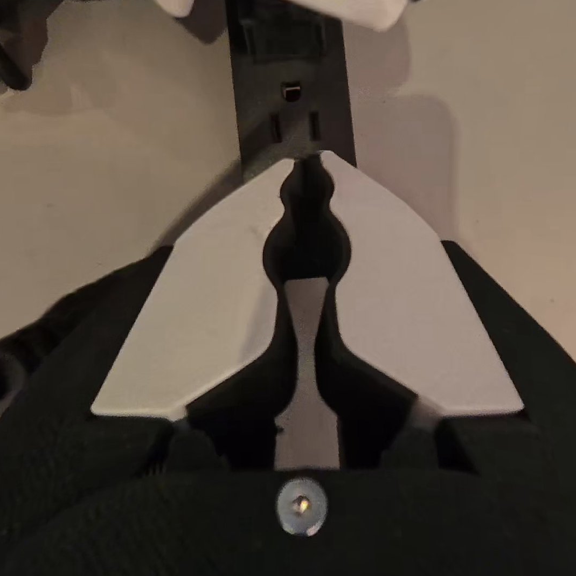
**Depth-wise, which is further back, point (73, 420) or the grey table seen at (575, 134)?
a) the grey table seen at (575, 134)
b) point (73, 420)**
a) the grey table seen at (575, 134)

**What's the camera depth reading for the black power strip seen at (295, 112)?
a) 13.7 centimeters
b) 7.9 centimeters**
a) 13.7 centimeters

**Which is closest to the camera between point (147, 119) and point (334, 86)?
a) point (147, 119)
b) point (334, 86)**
b) point (334, 86)

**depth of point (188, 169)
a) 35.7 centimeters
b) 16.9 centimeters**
b) 16.9 centimeters

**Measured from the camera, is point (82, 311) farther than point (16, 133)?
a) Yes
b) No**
b) No

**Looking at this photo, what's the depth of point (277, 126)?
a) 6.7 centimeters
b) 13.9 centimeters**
b) 13.9 centimeters

